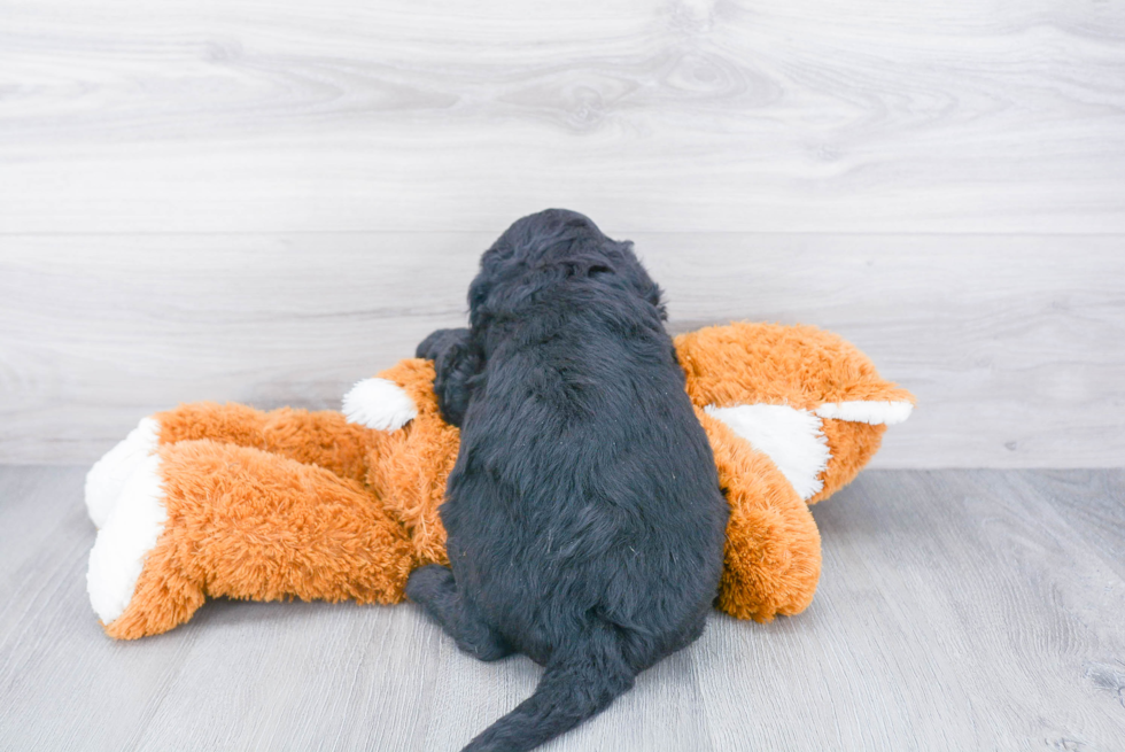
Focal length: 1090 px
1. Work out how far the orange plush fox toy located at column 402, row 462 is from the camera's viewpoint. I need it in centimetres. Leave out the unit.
75.6
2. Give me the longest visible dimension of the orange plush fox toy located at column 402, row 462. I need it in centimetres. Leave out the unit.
56.0
